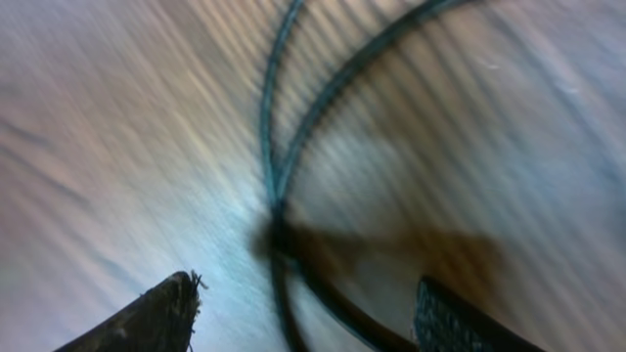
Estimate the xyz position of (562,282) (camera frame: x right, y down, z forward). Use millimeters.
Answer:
(68, 29, 85)

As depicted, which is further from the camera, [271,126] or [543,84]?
[271,126]

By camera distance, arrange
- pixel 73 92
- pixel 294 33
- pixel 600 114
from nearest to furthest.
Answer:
pixel 600 114
pixel 294 33
pixel 73 92

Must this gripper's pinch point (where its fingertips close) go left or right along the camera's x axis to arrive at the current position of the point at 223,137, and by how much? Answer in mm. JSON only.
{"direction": "left", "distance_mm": 30}

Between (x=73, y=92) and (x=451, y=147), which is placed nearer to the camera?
(x=451, y=147)

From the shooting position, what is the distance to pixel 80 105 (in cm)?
13.2

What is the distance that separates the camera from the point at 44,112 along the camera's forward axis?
139 millimetres

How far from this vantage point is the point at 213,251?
120mm

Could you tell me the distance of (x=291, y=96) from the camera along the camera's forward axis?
102 mm

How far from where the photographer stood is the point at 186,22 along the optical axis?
11.1 cm

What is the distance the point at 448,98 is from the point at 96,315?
17.3 cm

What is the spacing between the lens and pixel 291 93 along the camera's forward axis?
0.102m

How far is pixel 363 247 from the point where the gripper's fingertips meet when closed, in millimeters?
22

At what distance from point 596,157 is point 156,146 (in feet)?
0.453

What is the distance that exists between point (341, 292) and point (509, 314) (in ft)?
0.161

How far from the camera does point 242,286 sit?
0.118 metres

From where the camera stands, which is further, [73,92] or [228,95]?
[73,92]

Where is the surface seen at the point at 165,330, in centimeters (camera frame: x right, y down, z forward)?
(-3.4, 3.7, 7.5)

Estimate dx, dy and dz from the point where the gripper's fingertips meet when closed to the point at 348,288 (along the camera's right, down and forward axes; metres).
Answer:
(0.013, 0.003, 0.010)

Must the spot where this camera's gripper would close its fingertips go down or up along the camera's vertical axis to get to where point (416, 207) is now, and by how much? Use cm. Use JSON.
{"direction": "up", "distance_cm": 2.5}

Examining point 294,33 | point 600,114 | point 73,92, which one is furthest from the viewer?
point 73,92

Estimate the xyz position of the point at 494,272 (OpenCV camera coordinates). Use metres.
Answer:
(0.053, 0.028, 0.090)

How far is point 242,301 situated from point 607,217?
0.376 feet

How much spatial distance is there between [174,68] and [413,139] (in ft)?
0.286

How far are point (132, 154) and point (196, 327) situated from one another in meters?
0.074

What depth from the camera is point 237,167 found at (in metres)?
0.112

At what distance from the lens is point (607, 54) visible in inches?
2.98
